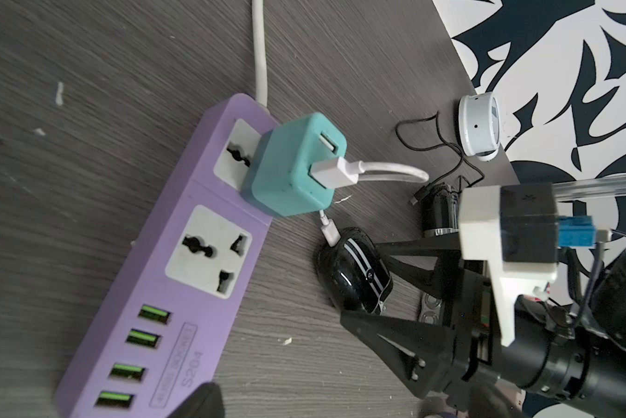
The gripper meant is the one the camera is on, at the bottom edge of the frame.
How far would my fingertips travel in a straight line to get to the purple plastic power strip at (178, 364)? Looks like 8.1 cm.
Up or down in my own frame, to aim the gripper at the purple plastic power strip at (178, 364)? Move down.
